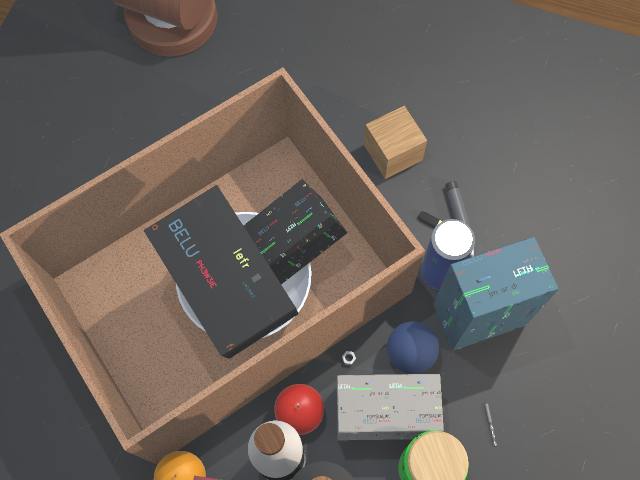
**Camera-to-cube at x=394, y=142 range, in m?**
1.106

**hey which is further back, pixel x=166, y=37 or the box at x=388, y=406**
pixel x=166, y=37

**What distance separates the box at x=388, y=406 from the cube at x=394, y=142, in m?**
0.362

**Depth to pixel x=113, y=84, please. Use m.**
1.214

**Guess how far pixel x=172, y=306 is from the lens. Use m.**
1.089

